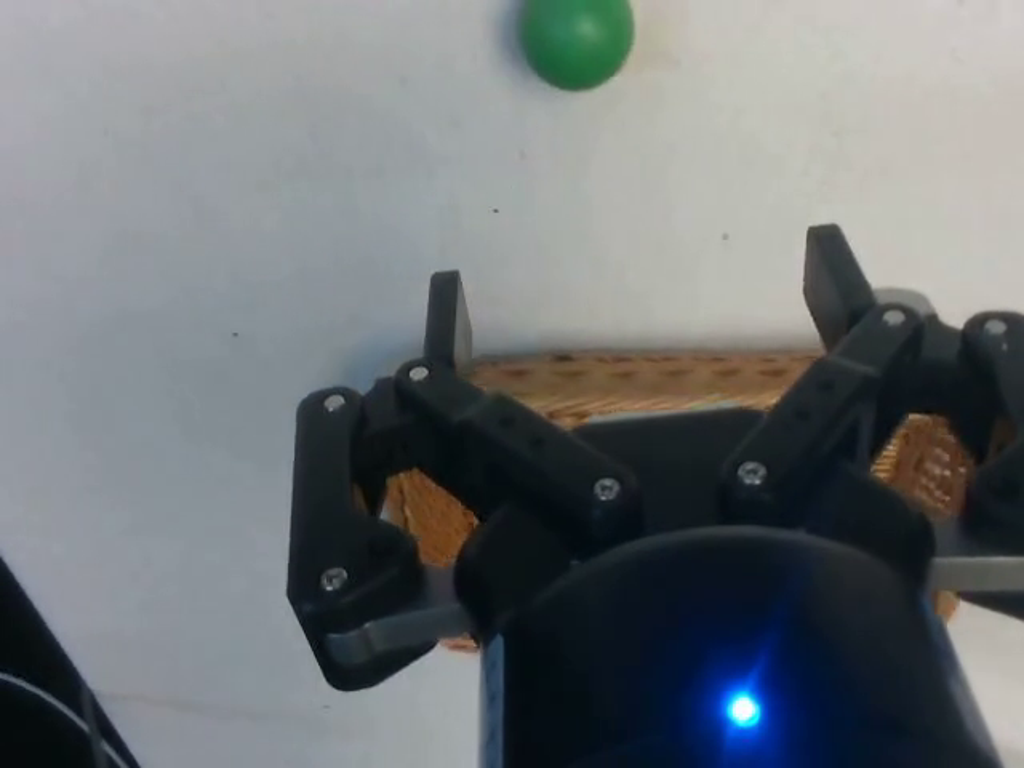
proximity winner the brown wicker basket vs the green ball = green ball
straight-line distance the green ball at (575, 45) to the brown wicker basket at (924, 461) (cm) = 30
